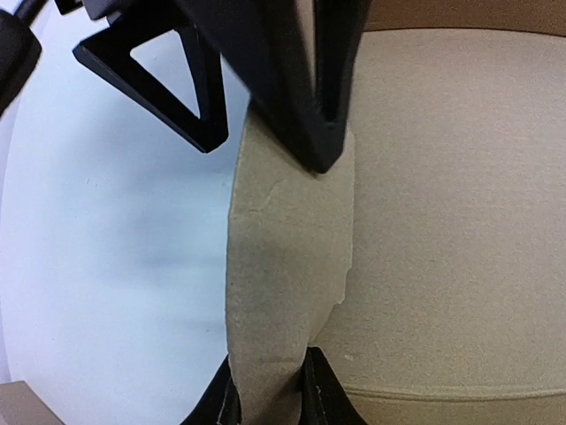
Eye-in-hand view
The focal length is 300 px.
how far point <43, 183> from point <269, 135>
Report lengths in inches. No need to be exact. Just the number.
12
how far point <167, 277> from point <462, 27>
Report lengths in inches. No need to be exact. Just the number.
8
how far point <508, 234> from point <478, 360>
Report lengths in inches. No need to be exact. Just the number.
2
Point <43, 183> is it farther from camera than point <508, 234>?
yes
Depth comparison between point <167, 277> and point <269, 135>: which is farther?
point <167, 277>
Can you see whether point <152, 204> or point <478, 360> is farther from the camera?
point <152, 204>
